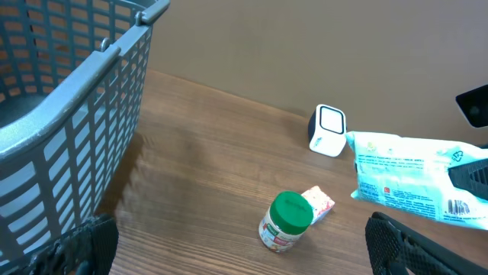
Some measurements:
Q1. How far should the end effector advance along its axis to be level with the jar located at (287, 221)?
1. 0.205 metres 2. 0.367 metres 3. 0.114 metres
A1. 1.

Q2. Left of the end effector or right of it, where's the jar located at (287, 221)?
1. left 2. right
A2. 2.

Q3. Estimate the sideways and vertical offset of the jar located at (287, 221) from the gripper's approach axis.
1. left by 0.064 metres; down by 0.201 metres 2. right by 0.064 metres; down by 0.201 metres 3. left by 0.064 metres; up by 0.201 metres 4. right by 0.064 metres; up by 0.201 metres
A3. 2.

